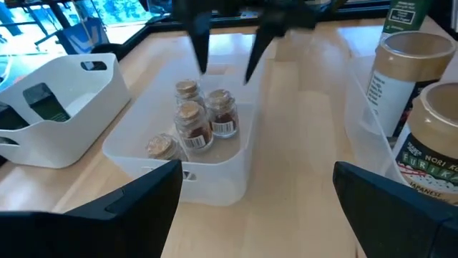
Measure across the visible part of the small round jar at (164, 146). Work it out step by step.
Physical size ≈ 3.6 cm
Edges: (147, 145), (182, 147)
Size in pixels = √((182 − 147)² + (147 − 145)²) = 35 px
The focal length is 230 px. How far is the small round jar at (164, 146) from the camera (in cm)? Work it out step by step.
Depth = focal length × physical size / size in pixels = 230 × 3.6 / 35 = 23.7 cm
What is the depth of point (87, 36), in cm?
265.2
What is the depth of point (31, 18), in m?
3.35
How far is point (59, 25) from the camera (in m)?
2.73
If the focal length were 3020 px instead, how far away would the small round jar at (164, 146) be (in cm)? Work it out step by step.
Depth = focal length × physical size / size in pixels = 3020 × 3.6 / 35 = 310.6 cm
